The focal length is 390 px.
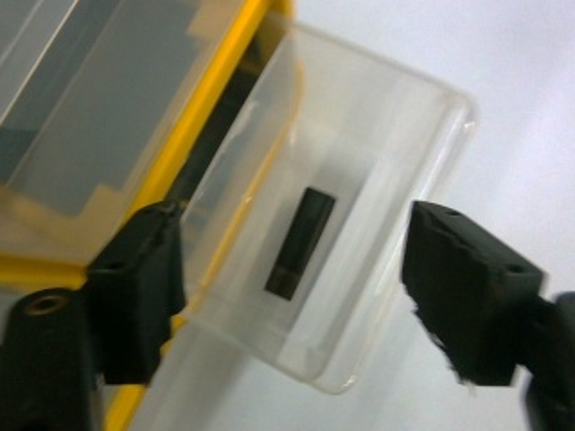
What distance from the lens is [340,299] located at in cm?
23.3

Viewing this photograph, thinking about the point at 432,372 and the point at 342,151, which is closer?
the point at 432,372

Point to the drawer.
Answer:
[327, 243]

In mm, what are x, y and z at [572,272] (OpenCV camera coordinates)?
(160, 32, 231)

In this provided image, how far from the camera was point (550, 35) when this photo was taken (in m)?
0.259

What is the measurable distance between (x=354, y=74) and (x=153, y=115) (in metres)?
0.084

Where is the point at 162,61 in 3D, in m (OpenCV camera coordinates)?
(-0.044, -0.054, 0.133)

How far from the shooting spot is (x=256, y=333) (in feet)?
0.760

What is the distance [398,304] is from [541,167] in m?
0.119

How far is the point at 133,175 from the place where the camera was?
0.413 feet

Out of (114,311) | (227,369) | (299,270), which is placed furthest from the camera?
(227,369)

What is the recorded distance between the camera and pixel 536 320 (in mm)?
70

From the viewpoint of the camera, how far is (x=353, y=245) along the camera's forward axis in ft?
0.784

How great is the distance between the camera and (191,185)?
151 millimetres

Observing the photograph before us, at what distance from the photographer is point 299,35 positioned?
154mm

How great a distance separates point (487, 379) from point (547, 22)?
27.3cm

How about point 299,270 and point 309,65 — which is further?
point 299,270
